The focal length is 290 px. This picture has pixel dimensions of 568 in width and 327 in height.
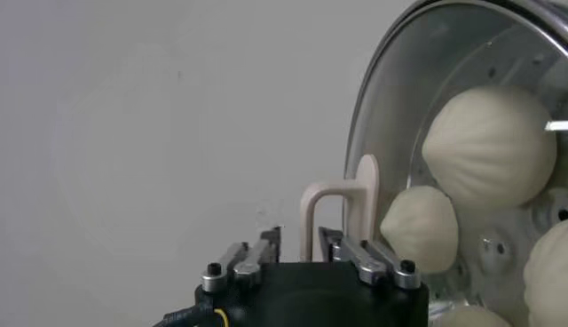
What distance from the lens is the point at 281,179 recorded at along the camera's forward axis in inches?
19.50

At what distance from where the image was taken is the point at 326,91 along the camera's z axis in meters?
0.486

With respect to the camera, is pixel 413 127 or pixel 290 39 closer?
pixel 413 127

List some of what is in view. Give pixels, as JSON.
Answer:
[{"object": "glass lid", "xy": [373, 107]}, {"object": "pale lid handle", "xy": [351, 192]}]

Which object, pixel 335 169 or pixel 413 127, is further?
pixel 335 169

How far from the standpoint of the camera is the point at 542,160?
15.1 cm

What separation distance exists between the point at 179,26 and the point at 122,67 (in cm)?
11.6

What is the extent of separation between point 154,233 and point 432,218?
439mm

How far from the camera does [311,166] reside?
495 mm

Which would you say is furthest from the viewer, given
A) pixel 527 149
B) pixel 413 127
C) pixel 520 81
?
pixel 413 127

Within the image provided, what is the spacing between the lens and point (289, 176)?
49.5 cm

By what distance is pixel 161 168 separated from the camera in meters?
0.487

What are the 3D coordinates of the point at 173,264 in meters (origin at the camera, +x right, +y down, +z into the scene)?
(-0.196, 0.169, 0.502)

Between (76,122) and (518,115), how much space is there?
0.571m

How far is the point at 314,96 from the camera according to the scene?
0.486 metres

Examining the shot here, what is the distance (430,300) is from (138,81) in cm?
50.3

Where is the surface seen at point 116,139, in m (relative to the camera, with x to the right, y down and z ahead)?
(-0.282, -0.045, 0.480)

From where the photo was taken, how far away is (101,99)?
0.473 metres
